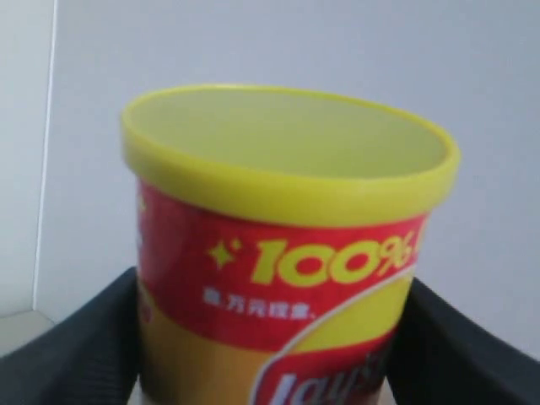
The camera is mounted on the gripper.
Give the sideways, vertical and forward/back distances from the fingertips to the tube at (278, 253). Round it. Reply in plain English.

0 centimetres to the right, 4 centimetres up and 4 centimetres back from the fingertips.

